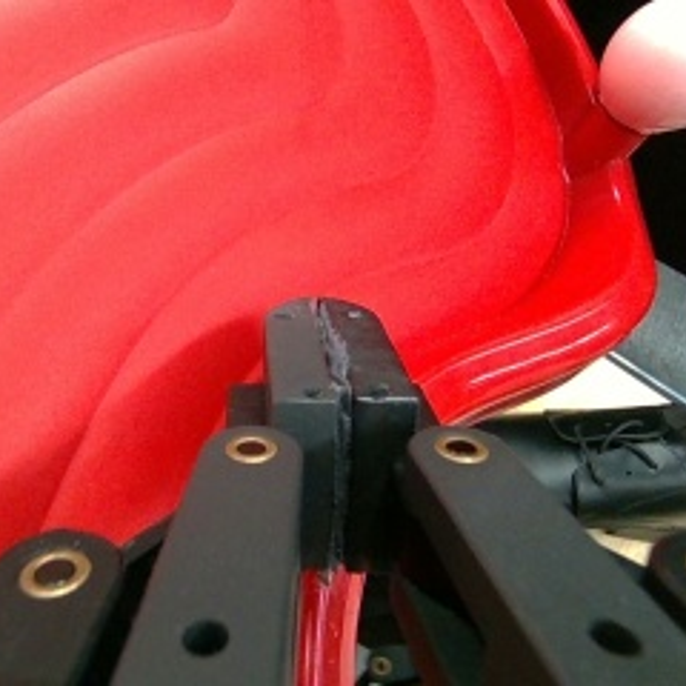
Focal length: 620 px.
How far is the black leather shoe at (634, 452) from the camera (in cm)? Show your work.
Real size ~ 7.9 cm
Endpoints: (632, 411), (638, 528)
Apparent size = sqrt((638 - 632)**2 + (528 - 411)**2) = 117 px
Distance from the camera = focal length * real size / apparent size = 620 * 7.9 / 117 = 41.9 cm
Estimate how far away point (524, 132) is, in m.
0.16
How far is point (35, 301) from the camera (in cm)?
9.1
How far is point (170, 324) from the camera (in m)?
0.10
